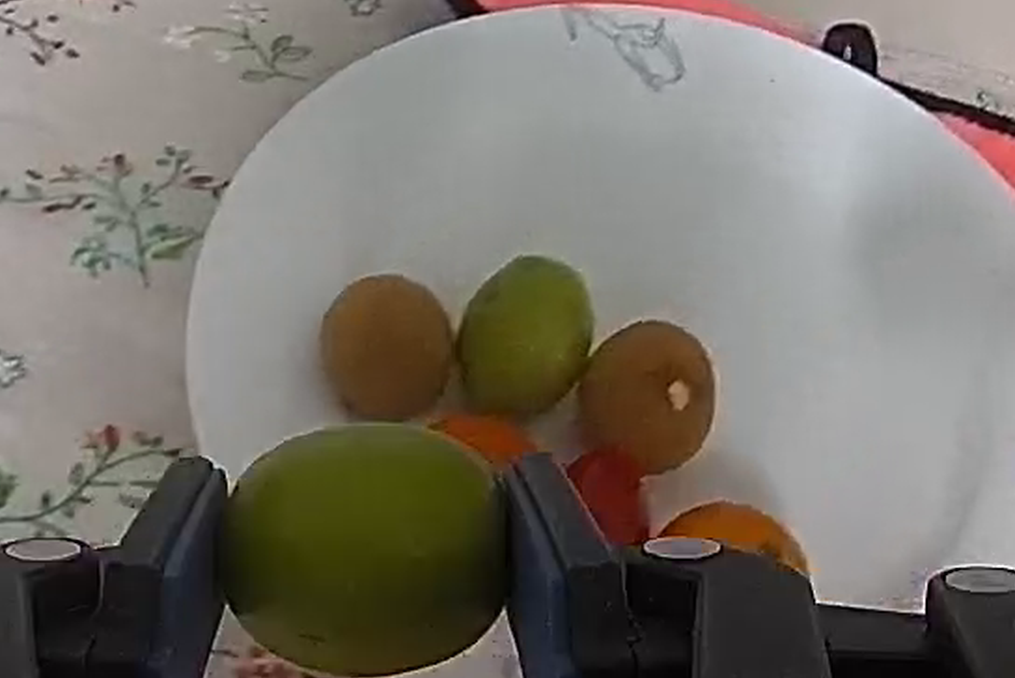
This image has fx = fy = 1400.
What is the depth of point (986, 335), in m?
0.306
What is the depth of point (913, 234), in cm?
32.8
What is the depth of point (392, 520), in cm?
13.8
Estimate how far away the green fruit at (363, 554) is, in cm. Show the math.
True span ≈ 2.7 cm
Edges: (363, 424), (363, 675)
Apparent span = 675 − 424 = 251 px
Depth = focal length × true span / apparent span = 1400 × 2.7 / 251 = 15.1 cm
